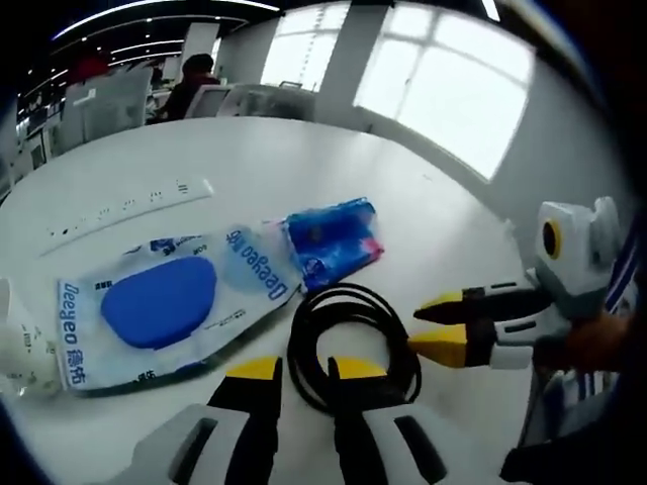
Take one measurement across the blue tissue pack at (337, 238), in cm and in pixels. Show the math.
Physical size ≈ 7.4 cm
Endpoints: (327, 208), (349, 274)
Size in the image = sqrt((349 - 327)^2 + (274 - 208)^2) = 70 px
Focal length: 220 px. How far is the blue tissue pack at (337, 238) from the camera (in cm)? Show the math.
Depth = focal length * physical size / size in the image = 220 * 7.4 / 70 = 23.3 cm
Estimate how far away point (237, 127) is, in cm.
54.7
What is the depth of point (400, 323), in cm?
18.3
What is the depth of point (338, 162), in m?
0.49
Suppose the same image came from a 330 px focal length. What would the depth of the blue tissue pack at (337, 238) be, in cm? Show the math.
Depth = focal length * physical size / size in the image = 330 * 7.4 / 70 = 34.9 cm
